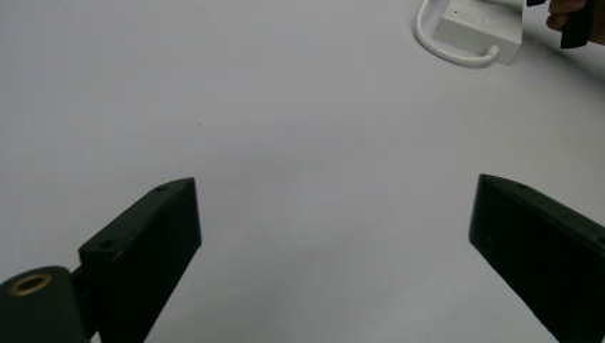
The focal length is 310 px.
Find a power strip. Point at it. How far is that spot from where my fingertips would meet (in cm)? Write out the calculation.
Where the fingertips would meet: pixel (329, 192), depth ~ 11.4 cm
Power strip: pixel (480, 25), depth ~ 33.2 cm
Ahead = object depth - fingertip depth = 33.2 - 11.4 = 21.8 cm
Right of the fingertips ~ 18.2 cm
Down from the fingertips ~ -16.6 cm
Total distance = sqrt(ahead**2 + right**2 + down**2) = sqrt(21.8**2 + 18.2**2 + (-16.6)**2) = 32.9 cm
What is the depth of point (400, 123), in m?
0.242
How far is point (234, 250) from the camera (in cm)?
15.7
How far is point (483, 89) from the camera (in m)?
0.295
